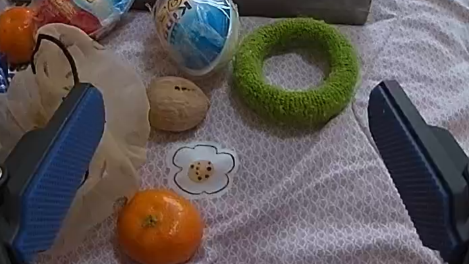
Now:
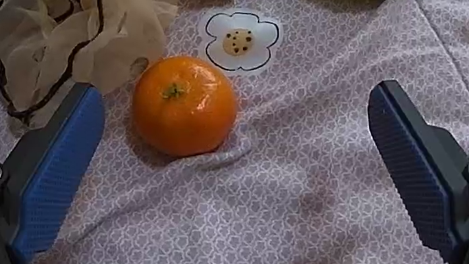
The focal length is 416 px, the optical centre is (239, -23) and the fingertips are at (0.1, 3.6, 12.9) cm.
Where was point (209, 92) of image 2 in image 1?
[178, 219]
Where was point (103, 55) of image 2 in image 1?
[91, 197]
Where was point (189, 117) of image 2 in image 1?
[164, 239]
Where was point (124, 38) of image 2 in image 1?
[106, 179]
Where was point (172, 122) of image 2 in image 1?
[150, 244]
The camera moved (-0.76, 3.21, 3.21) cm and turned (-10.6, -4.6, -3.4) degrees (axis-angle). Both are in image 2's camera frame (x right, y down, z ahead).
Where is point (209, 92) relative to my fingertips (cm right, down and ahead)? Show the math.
Same point in image 1: (178, 219)
Lens distortion: too large to triangulate
Estimated depth ≈ 14.0 cm
Right of the camera = (x − centre x) × depth / focal length = (209 − 239) × 14.0 / 416 = -1.0 cm
Down from the camera = (y − centre y) × depth / focal length = (92 − (-23)) × 14.0 / 416 = 3.9 cm
From the fingertips = (right, down, depth) − fingertips = (-1.0, 3.9, 14.0) − (0.1, 3.6, 12.9) = (-1.1, 0.3, 1.1) cm
Between the fingers? maybe
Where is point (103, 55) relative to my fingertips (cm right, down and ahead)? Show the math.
Same point in image 1: (91, 197)
Lens distortion: too large to triangulate
Estimated depth ≈ 13.3 cm
Right of the camera ≈ -4.6 cm
Down from the camera ≈ 2.6 cm
From the fingertips = (right, down, depth) − fingertips = (-4.6, 2.6, 13.3) − (0.1, 3.6, 12.9) = (-4.7, -1.0, 0.4) cm
Between the fingers? maybe
